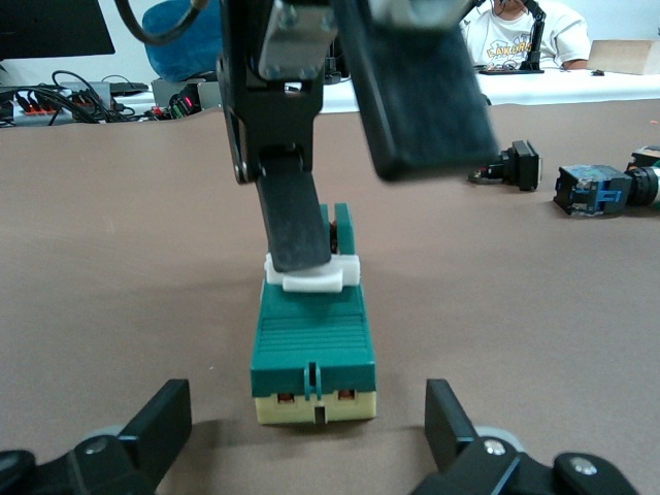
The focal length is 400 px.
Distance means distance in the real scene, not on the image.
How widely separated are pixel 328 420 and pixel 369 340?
0.033 metres

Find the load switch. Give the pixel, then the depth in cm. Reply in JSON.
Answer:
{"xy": [315, 334], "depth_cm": 15.1}

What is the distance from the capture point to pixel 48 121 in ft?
2.296

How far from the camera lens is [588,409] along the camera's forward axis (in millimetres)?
152

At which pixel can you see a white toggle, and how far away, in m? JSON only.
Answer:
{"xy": [311, 274], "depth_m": 0.165}

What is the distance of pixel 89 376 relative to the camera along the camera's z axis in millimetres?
173

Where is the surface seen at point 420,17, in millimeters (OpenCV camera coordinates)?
(20, -55, 93)

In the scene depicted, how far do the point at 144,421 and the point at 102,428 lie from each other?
45 millimetres

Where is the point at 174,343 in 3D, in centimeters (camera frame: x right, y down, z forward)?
(-7.6, 4.4, 19.1)

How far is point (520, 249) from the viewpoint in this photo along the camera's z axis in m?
0.265

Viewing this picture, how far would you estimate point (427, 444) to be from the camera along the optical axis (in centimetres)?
14.1

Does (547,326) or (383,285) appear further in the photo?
(383,285)

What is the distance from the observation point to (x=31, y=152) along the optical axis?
520 millimetres

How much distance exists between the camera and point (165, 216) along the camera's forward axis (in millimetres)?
326

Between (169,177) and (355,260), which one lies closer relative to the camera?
(355,260)

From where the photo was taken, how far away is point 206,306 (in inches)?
8.53

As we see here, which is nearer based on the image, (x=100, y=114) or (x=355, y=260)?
(x=355, y=260)

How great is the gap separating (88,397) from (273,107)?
0.142 meters

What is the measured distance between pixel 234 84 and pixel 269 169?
0.037 meters
